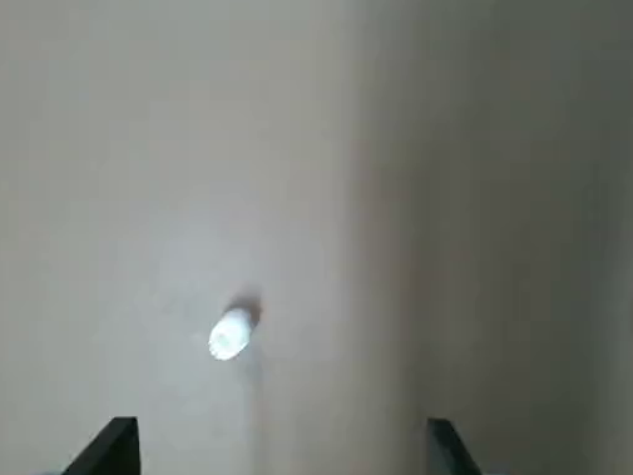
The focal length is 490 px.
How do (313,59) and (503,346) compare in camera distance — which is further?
(503,346)

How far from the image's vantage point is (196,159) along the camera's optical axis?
0.473 metres

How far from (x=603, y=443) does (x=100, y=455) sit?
1.840 ft

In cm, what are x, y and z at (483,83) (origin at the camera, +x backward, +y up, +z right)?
(-46.6, 14.4, 15.7)

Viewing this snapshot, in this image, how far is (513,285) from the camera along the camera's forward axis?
1.603ft

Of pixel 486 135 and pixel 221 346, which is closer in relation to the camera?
pixel 221 346

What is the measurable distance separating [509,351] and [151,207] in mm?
391

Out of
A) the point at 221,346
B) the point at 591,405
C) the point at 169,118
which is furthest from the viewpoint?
the point at 591,405

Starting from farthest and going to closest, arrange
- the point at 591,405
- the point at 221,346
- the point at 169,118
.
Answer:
1. the point at 591,405
2. the point at 169,118
3. the point at 221,346

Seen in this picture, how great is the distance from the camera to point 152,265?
48.4 cm

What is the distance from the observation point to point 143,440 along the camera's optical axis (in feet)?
1.661

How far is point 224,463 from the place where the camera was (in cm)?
51.0

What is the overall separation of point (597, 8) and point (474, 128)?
0.152m

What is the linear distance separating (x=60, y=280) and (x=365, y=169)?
12.77 inches

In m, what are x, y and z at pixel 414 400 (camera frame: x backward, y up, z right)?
(-0.502, -0.172, 0.103)

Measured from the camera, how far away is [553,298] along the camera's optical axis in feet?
1.608

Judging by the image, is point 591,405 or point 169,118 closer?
point 169,118

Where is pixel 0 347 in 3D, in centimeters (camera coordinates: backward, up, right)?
(-49.3, -11.5, -32.9)

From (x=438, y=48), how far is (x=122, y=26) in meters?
0.293

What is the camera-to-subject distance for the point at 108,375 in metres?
0.498

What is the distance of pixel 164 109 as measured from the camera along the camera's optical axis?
0.467m

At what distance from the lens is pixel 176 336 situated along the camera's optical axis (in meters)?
0.493

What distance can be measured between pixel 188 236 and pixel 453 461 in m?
0.407
